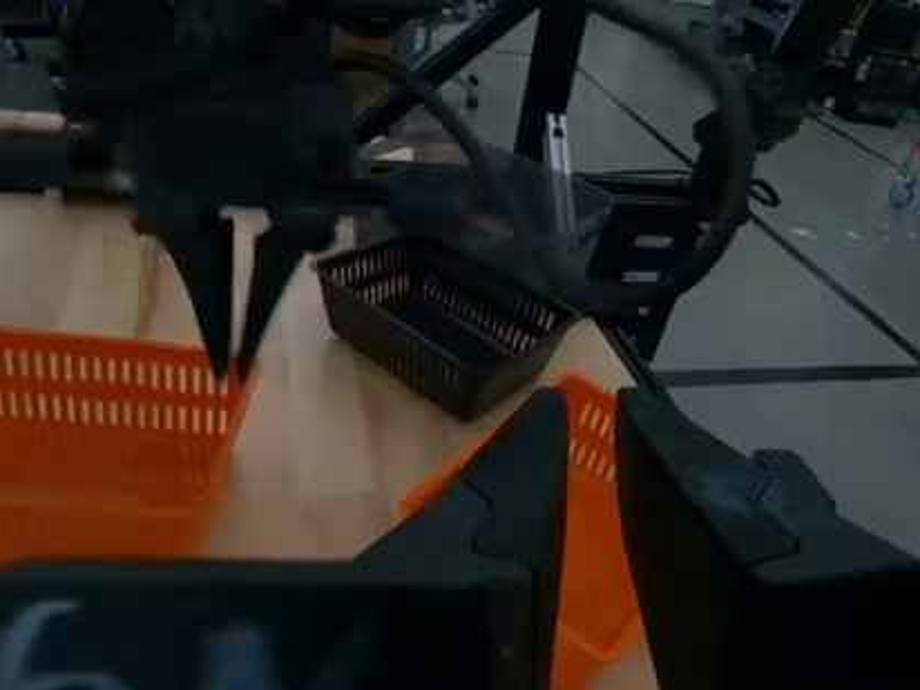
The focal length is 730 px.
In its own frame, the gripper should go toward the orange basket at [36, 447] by 277mm to the left and 147mm down.
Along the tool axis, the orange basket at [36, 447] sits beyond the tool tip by 234mm.
